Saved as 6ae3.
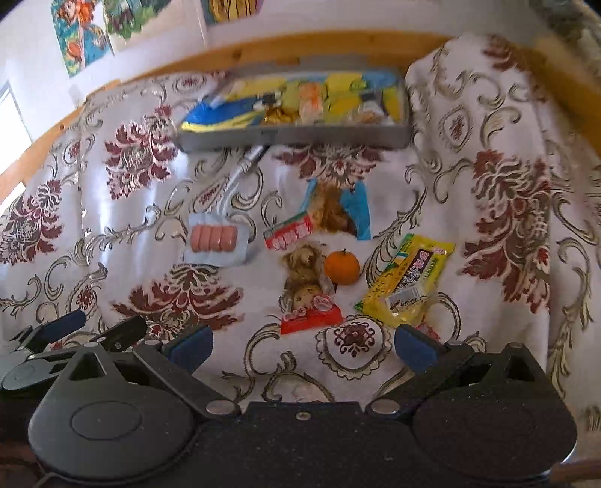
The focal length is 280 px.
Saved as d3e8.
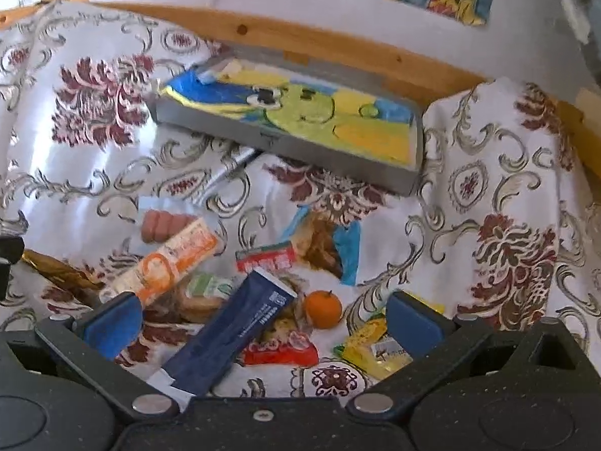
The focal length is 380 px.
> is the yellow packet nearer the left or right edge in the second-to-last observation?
Right
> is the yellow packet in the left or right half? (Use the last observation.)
Left
